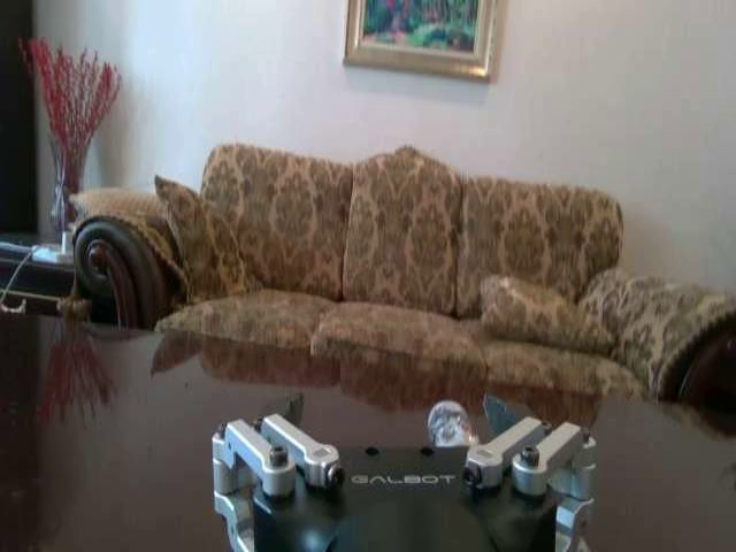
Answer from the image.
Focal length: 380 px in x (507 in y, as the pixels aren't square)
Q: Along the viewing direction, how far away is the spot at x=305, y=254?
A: I'd estimate 1.78 m.
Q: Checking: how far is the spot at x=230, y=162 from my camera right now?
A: Roughly 1.84 m.
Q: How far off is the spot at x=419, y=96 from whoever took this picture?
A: 2.06 m or so.
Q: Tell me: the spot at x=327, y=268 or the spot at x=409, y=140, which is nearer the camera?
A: The spot at x=327, y=268 is closer.
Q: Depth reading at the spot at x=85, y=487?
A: The spot at x=85, y=487 sits about 0.39 m away.
